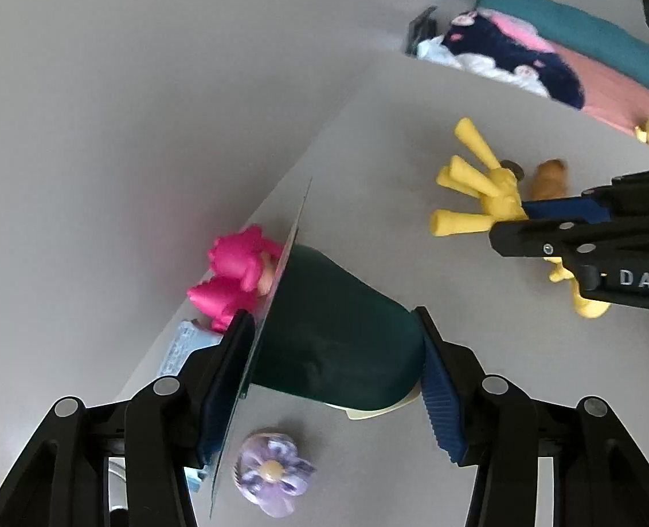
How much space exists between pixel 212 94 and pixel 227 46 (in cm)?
2.9

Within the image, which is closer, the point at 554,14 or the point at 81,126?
the point at 81,126

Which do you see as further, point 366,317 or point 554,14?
point 554,14

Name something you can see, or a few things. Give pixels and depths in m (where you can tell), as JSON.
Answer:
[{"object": "pale blue wrapper", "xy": [182, 352]}, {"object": "pink doll", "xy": [233, 274], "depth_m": 0.195}, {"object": "dark green cup", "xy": [337, 326], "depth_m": 0.094}]

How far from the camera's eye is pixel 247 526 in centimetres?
14.2

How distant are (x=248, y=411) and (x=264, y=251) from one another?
0.092 metres

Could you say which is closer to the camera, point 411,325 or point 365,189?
point 411,325

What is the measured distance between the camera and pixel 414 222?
0.837ft

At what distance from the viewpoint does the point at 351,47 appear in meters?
0.305

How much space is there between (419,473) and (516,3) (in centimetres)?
207.3

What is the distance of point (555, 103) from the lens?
37.3 cm

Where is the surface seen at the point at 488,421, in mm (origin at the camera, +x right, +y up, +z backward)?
(36, -36, -67)

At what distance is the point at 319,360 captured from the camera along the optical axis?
0.089 meters

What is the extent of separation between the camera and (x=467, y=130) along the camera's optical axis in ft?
0.576

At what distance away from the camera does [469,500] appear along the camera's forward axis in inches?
5.72

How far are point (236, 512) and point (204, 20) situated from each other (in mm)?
250

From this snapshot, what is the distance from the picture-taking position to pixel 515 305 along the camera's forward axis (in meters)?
0.212

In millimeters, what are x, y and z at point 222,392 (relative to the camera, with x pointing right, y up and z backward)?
(-25, -32, -81)
